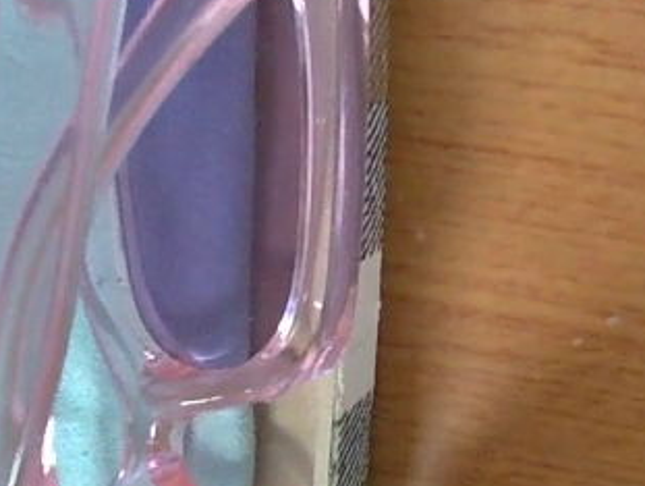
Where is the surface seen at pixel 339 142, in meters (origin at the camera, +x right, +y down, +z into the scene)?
(0.002, -0.010, 0.087)

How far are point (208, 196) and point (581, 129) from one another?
0.041 m

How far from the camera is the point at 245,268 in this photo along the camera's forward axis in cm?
9.0

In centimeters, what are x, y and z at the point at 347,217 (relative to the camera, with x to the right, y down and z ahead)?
(0.3, -0.3, 8.8)

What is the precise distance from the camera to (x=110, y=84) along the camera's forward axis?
89 millimetres

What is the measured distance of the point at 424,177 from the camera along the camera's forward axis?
9.4cm

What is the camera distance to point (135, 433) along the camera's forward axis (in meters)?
0.095

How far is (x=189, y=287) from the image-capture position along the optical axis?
92 mm

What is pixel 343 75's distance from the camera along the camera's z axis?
3.37 inches

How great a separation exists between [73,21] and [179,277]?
29 millimetres

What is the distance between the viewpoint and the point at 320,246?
8.8 cm

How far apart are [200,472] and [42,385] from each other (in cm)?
2.0

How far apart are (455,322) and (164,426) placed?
0.035 m

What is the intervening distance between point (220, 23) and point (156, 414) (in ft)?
0.142

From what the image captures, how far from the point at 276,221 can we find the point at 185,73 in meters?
0.018

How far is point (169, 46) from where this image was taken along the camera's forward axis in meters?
0.088

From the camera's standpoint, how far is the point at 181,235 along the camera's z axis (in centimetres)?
9.1

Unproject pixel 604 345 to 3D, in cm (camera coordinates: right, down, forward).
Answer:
(3.2, 1.1, 8.8)
